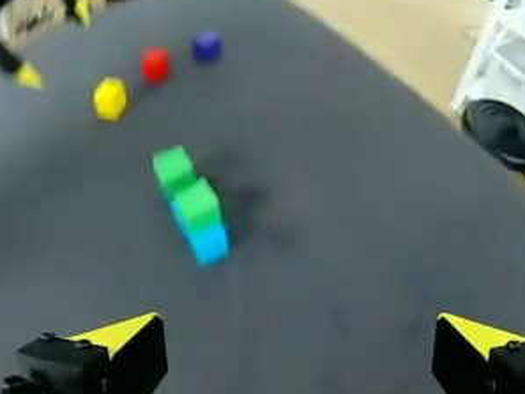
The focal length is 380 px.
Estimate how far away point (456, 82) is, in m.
1.878
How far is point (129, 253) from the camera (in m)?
0.325
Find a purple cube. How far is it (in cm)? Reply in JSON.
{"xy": [205, 43], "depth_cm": 49.6}
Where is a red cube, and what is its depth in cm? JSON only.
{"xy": [154, 60], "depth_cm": 46.0}
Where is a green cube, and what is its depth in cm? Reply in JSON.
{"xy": [198, 205], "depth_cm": 29.8}
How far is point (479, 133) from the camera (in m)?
1.112
